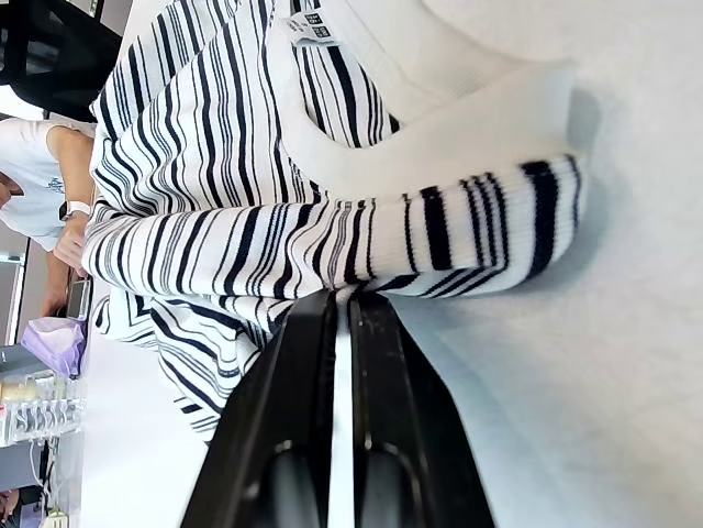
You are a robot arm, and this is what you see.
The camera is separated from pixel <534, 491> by 7.5cm.
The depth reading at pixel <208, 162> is 17.9cm.
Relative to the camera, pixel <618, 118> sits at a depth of 7.0cm.
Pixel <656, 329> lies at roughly 6.4cm from the camera.
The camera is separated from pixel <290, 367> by 6.2cm.
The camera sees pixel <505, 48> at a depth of 8.6cm.
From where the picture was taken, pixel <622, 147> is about 6.9cm away.
